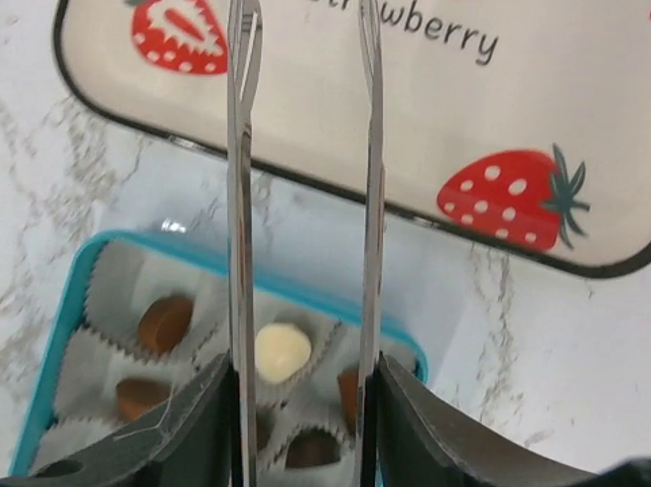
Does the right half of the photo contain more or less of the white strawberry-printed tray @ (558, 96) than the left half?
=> More
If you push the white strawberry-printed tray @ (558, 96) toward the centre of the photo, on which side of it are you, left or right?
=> Right
